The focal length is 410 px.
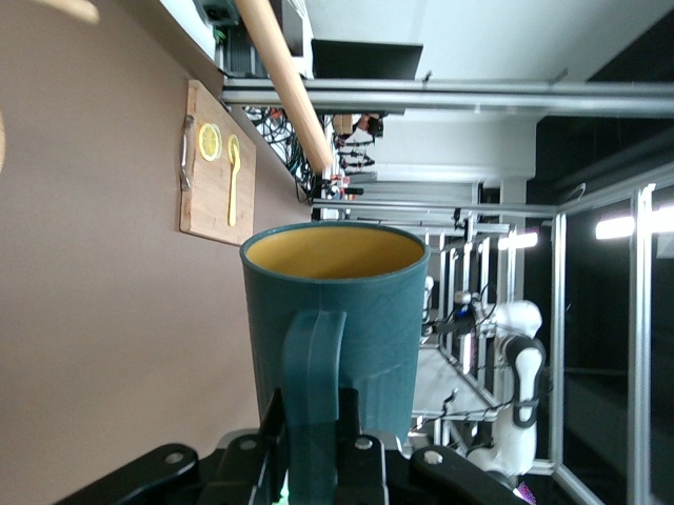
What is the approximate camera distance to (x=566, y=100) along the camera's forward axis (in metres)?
0.709

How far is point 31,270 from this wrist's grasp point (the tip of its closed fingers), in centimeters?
32.6

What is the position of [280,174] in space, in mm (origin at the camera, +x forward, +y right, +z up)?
(1264, -184, 257)

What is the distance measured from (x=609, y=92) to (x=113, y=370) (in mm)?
876

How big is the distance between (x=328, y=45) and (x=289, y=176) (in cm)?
42.5

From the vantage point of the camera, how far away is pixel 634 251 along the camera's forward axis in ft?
4.319

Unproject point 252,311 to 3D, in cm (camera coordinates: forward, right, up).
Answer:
(15.0, -3.2, -2.0)

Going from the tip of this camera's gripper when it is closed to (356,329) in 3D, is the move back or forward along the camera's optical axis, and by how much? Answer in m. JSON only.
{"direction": "back", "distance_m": 0.032}

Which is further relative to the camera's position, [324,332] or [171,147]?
[171,147]

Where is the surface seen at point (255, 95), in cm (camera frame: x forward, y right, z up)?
(76.5, -15.9, 30.5)

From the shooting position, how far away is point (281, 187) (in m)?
1.286

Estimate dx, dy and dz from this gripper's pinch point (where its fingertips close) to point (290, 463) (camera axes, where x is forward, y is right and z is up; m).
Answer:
(-0.039, -0.005, -0.002)

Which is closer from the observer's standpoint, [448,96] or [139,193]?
[139,193]

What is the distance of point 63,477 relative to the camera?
0.399 meters

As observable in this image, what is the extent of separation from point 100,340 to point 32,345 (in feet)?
0.304

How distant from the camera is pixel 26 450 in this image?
0.355 metres

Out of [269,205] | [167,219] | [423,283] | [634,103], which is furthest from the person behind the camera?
[269,205]

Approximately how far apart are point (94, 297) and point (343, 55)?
1.023m

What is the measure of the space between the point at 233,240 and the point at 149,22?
1.317ft

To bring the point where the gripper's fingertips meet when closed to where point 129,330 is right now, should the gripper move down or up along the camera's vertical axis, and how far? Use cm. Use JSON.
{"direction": "down", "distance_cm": 2.9}

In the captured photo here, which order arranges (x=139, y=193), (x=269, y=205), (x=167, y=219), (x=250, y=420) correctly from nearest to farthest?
(x=139, y=193), (x=167, y=219), (x=250, y=420), (x=269, y=205)

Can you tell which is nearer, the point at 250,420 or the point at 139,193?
the point at 139,193

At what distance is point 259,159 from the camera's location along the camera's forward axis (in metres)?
1.029

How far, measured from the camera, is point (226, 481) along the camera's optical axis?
9.4 cm

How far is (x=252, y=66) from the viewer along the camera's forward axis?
0.793 m

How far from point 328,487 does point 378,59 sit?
1.262m

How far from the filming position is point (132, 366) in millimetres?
509
